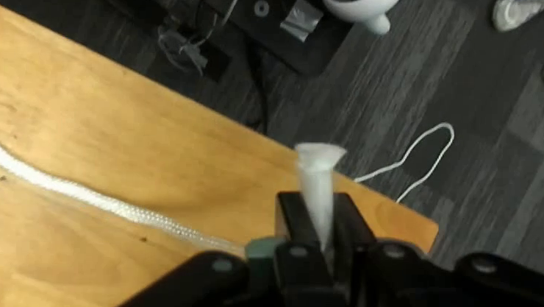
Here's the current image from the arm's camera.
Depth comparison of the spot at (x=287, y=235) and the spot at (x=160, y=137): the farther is the spot at (x=160, y=137).
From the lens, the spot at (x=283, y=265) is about 12.3cm away.
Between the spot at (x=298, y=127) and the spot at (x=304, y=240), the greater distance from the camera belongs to the spot at (x=298, y=127).
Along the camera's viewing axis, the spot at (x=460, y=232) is 161.6cm out.
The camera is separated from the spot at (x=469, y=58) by 160.1cm.
